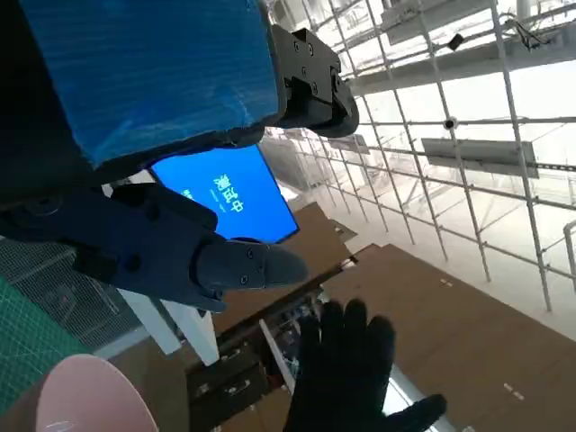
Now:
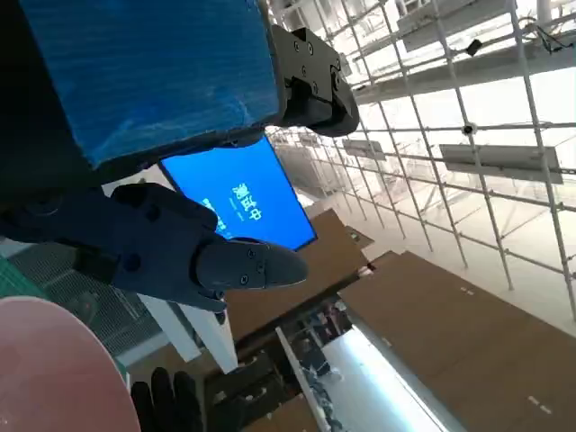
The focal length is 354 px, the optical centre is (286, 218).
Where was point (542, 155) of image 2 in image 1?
[519, 150]
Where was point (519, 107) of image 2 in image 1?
[498, 103]
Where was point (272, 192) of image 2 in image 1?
[254, 183]
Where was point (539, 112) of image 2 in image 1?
[516, 107]
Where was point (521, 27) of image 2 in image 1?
[501, 23]
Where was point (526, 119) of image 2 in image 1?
[504, 114]
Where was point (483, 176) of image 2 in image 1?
[464, 170]
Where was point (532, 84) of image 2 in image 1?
[511, 80]
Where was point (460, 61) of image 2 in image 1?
[442, 56]
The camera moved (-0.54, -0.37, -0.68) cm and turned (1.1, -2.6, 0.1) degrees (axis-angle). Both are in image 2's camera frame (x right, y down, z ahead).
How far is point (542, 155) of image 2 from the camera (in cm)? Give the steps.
Match in image 1: (519, 150)
Lens distortion: small
With the camera's turn undone = (519, 150) rotated by (-1.1, 2.6, -0.1) degrees = (542, 155)
Shift in x = 542 - 542 = 0 px, too small to triangulate
Depth by eye ≈ 270.4 cm
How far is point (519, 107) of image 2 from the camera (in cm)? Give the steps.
Match in image 1: (498, 103)
Lens distortion: small
With the camera's turn undone = (498, 103) rotated by (-1.1, 2.6, -0.1) degrees = (519, 107)
Shift in x = 519 - 519 = 0 px, too small to triangulate
Depth by eye ≈ 273.4 cm
